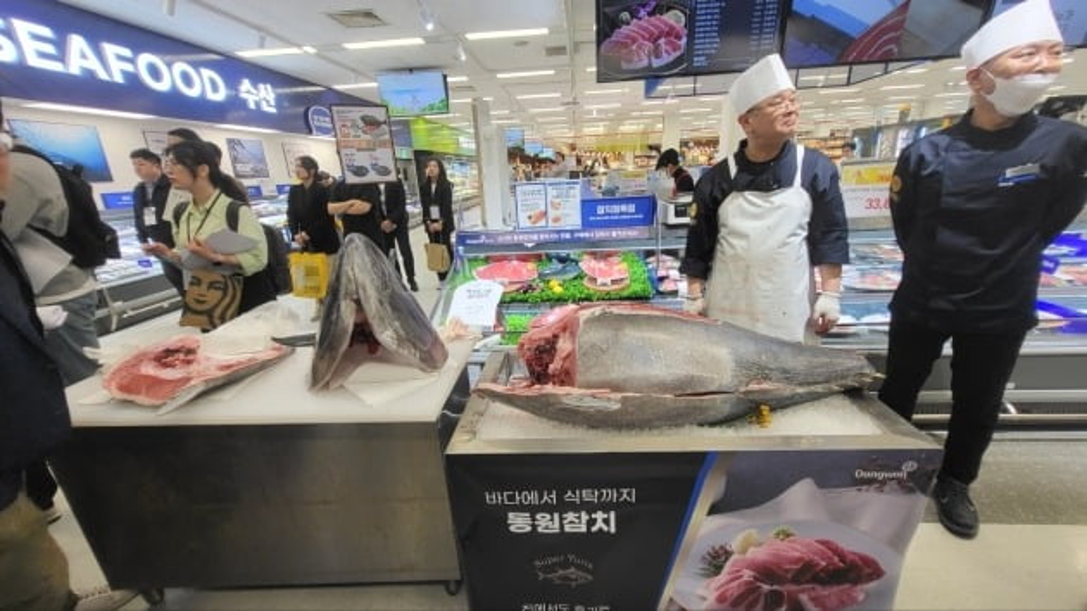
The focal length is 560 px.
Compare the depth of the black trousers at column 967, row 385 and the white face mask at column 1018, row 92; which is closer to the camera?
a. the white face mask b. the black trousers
a
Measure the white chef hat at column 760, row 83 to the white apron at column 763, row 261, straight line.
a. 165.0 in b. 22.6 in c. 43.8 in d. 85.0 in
b
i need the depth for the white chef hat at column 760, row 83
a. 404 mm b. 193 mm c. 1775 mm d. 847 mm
c
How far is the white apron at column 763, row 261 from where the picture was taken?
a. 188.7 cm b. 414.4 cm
a
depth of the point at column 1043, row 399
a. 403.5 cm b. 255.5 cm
b
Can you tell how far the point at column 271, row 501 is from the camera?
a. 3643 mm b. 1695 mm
b
